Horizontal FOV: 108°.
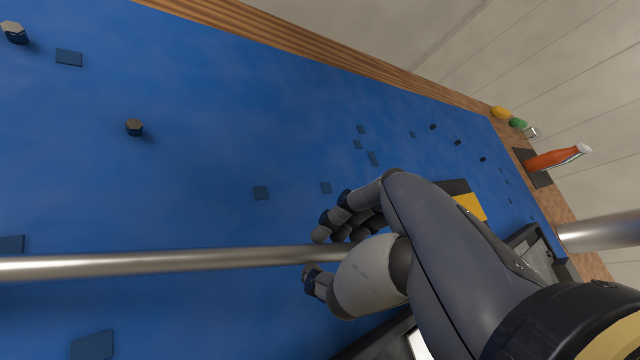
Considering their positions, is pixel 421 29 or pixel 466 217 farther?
pixel 421 29

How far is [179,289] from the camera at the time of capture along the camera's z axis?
0.597 ft

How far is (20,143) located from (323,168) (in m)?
0.266

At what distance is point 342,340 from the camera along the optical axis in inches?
9.37

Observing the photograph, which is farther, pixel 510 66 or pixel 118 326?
pixel 510 66

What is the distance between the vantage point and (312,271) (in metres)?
0.158

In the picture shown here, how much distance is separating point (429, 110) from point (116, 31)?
2.070ft

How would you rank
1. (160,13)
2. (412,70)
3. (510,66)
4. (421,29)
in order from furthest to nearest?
(412,70)
(421,29)
(510,66)
(160,13)

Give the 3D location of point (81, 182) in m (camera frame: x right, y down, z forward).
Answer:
(-0.178, 0.002, 0.175)

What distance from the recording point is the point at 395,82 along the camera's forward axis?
0.603m

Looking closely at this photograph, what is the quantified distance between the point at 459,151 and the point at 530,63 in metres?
1.849

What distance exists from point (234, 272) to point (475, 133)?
844 millimetres

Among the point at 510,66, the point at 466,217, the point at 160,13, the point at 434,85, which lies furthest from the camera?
the point at 510,66

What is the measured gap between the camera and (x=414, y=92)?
648mm

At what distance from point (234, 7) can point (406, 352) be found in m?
0.530

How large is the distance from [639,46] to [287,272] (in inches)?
94.78

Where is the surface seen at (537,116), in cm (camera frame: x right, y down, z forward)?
(162.6, -47.5, 175.1)

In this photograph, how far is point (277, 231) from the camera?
24.6cm

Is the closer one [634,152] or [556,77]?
[634,152]

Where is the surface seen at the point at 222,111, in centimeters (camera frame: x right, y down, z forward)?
(-11.1, -7.8, 26.8)

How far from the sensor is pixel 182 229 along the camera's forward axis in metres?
0.199

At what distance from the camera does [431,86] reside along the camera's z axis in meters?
0.750

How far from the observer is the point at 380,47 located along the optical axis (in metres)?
2.121
